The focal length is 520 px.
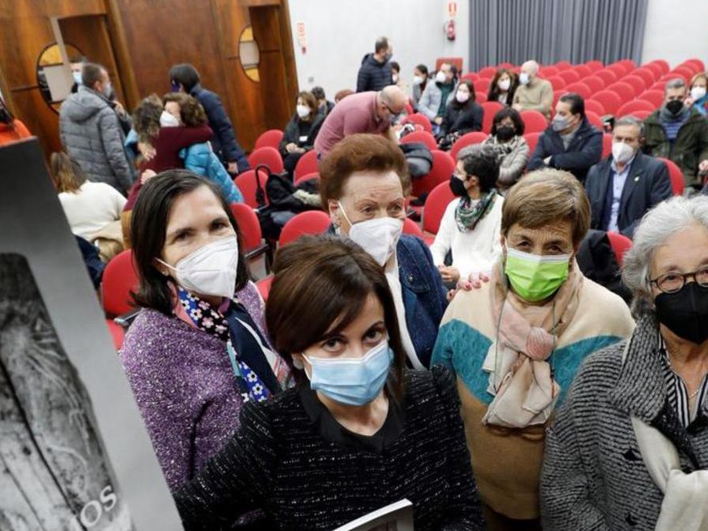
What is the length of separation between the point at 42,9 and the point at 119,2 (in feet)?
3.48

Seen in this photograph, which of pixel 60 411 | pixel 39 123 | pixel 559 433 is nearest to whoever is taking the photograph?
pixel 60 411

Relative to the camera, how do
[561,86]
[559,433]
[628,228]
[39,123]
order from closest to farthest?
[559,433] < [628,228] < [39,123] < [561,86]

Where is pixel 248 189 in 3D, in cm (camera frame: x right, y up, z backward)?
(-93, 68, -475)

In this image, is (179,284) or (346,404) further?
(179,284)

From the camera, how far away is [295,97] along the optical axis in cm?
947

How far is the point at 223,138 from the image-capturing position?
199 inches

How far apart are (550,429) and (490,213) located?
1359mm

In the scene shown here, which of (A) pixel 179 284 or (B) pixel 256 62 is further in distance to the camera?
(B) pixel 256 62

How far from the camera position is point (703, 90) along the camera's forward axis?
18.3 ft

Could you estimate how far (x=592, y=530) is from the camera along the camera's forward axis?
53.1 inches

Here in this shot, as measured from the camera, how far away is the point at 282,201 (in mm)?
3861

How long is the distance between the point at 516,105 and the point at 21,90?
20.8 feet

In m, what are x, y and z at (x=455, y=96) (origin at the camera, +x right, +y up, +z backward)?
(1.31, 2.18, -6.70)

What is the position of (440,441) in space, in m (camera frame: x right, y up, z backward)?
(0.18, -0.37, -1.09)

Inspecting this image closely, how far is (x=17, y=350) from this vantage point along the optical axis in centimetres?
42

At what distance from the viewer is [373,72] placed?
746cm

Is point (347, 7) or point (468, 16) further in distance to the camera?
point (468, 16)

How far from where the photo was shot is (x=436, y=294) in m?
1.97

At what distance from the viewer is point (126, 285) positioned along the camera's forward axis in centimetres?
297

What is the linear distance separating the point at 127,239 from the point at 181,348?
991 millimetres

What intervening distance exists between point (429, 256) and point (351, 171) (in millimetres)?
456

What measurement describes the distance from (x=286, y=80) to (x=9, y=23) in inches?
168
